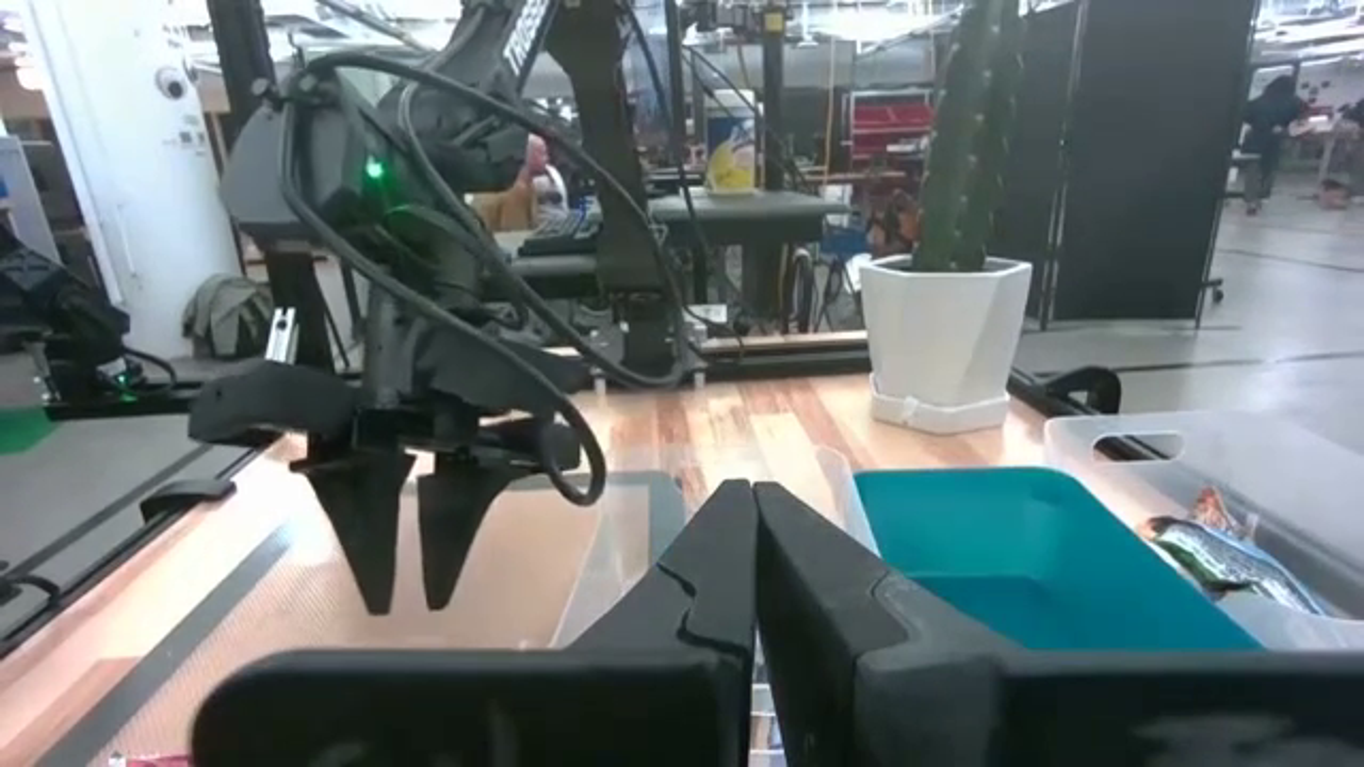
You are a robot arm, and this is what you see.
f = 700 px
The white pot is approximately 0.126 m in width.
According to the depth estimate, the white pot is 0.587 m from the camera.
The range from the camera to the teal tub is 0.404 m.
